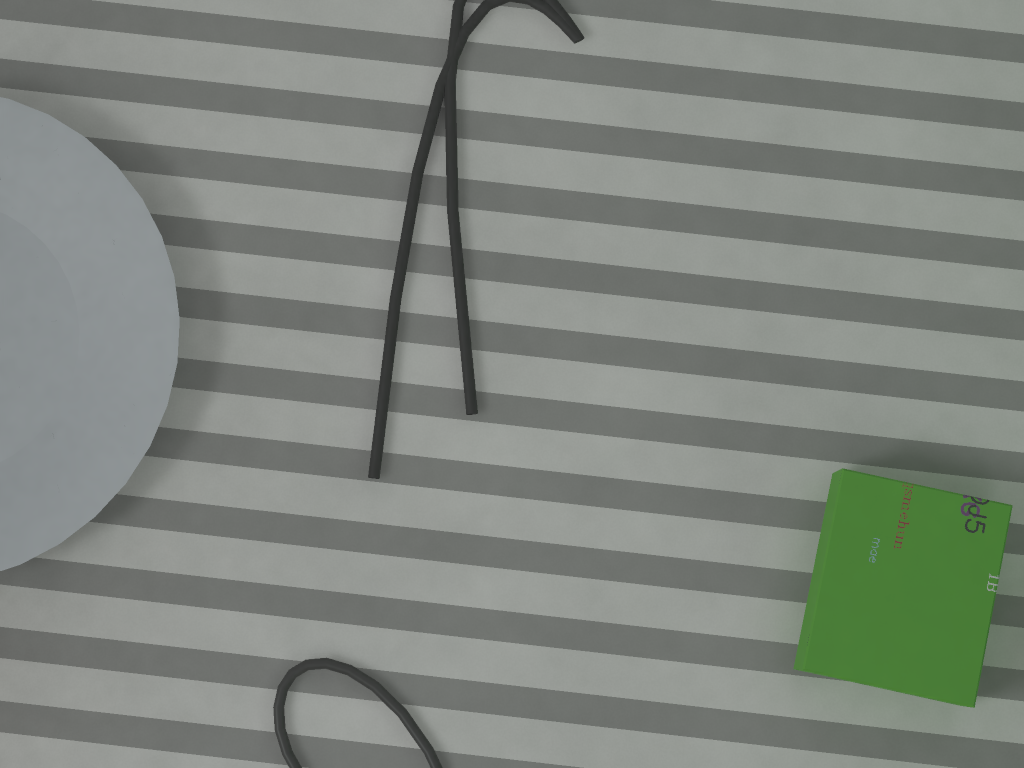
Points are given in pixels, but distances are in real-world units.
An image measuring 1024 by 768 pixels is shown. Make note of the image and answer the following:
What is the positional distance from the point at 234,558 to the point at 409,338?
120 mm

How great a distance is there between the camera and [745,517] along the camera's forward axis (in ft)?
2.86

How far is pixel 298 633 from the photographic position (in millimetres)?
866

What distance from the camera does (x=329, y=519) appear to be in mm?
872

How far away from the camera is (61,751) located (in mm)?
859

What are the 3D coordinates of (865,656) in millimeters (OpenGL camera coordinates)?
(145, -111, -836)

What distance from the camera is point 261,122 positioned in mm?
893

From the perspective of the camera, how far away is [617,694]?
862 millimetres

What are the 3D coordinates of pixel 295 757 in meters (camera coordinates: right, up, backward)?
(-0.091, -0.156, -0.856)

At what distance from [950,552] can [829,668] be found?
2.73 inches

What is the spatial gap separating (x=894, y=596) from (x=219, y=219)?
1.079ft

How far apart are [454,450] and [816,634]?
171 millimetres

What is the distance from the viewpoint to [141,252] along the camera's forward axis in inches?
34.24

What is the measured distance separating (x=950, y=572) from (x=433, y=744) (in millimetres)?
227

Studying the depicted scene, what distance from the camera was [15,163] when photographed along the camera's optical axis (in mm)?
879

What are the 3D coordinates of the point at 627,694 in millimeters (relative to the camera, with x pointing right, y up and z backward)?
(49, -131, -862)

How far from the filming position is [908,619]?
0.84 meters

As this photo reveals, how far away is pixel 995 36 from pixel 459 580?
0.33 m
